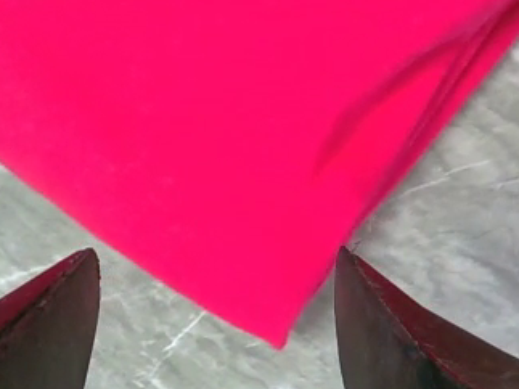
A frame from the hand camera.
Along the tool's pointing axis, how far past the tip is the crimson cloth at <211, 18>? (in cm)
9.7 centimeters more.
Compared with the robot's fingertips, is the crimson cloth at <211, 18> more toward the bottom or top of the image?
The crimson cloth at <211, 18> is nearer the top of the image than the robot's fingertips.
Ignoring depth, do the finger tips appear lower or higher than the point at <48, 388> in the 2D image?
In the 2D image, the finger tips appear higher than the point at <48, 388>.
